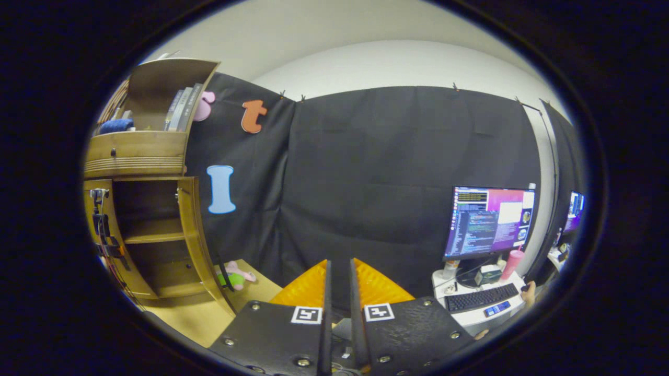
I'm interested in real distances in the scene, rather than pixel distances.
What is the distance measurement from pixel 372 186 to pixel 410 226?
29.2 cm

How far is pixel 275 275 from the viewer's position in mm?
1081

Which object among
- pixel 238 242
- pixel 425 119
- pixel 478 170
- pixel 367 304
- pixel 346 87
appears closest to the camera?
pixel 367 304

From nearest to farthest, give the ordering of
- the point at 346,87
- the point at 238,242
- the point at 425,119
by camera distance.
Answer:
the point at 425,119 → the point at 238,242 → the point at 346,87

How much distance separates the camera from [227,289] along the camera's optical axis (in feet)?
1.628

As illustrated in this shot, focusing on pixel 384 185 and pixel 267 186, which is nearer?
pixel 384 185

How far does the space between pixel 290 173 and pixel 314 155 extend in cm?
23.0

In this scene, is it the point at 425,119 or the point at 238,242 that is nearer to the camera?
the point at 425,119

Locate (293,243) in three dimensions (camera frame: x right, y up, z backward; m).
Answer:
(-0.288, -0.409, -1.059)

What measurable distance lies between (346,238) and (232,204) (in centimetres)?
69.6

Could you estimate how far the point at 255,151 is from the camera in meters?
0.966

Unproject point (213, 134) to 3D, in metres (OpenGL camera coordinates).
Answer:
(-0.703, 0.366, -0.710)

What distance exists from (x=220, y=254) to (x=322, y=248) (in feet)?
2.076

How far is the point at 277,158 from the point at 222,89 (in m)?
0.717

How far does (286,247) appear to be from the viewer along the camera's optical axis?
3.688 ft

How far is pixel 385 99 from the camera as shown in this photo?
817 millimetres

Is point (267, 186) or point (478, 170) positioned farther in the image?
point (267, 186)

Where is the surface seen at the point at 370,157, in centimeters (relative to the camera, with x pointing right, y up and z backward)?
(18.2, 19.9, -83.4)

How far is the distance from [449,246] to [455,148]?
20.16 inches

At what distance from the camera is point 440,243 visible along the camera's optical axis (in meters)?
0.631

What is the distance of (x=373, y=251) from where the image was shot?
781 mm

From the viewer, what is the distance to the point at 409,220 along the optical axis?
0.709 metres

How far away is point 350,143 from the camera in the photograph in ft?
2.954
